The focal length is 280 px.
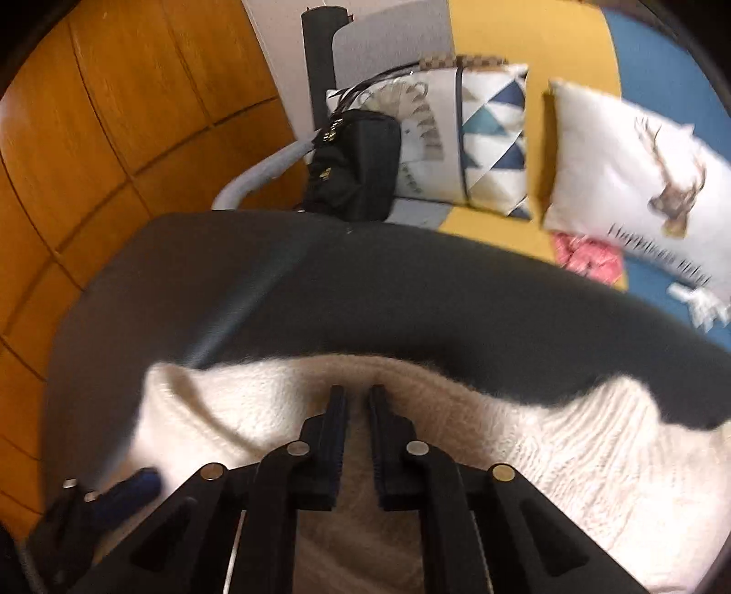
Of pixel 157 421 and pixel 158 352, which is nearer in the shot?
pixel 157 421

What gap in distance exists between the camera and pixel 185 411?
0.338 feet

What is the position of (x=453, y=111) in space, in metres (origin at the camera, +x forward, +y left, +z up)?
(0.393, -0.175, 0.386)

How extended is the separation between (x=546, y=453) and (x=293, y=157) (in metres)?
0.742

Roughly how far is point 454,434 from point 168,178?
44.94 inches

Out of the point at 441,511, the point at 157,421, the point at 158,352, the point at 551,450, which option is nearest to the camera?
the point at 441,511

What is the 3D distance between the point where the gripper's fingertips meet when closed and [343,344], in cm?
3.0

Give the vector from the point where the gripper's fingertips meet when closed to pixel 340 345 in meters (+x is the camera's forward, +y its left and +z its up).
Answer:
(0.016, 0.011, 0.023)

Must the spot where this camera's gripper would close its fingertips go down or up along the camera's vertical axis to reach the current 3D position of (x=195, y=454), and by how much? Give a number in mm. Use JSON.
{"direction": "down", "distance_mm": 19}

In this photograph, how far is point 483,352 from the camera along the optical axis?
0.390 ft

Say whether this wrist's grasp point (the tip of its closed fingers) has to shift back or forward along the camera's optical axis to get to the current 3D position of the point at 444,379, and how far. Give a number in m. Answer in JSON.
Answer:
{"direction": "back", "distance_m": 0.020}

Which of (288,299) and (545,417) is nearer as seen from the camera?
(545,417)

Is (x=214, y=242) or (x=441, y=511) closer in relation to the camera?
(x=441, y=511)

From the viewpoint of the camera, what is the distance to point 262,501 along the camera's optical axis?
51 mm

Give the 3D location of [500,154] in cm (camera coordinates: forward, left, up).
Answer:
(40.4, -26.0, 30.5)

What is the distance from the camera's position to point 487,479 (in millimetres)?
62

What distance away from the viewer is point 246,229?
0.285m

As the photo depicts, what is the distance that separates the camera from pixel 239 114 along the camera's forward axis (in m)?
0.879

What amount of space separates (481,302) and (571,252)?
407 millimetres

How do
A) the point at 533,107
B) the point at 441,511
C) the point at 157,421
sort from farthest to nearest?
the point at 533,107 → the point at 157,421 → the point at 441,511

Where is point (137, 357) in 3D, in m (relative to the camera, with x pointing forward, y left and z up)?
(0.197, 0.204, -0.035)

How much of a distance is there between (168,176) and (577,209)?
1207 mm

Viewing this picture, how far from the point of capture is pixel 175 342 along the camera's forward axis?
19.2cm

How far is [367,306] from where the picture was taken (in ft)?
0.522

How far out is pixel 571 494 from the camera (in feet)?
0.204

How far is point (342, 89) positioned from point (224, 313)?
705 mm

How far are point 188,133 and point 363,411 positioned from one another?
118.1 cm
